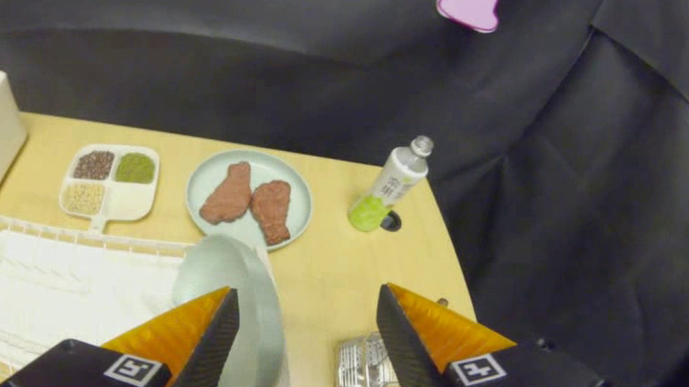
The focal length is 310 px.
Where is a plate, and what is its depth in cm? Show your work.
Location: (269, 169)
Edge pixels: (188, 181), (311, 214)
Span in pixels = √((311 − 188)² + (214 − 181)²) = 127 px
Physical span ≈ 21.4 cm
Depth = focal length × physical span ÷ span in pixels = 310 × 21.4 ÷ 127 = 52.2 cm
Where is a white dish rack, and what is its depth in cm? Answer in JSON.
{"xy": [57, 267], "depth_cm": 29.3}
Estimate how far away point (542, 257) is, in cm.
65.0
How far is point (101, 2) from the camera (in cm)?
36.9
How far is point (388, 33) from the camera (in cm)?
53.0
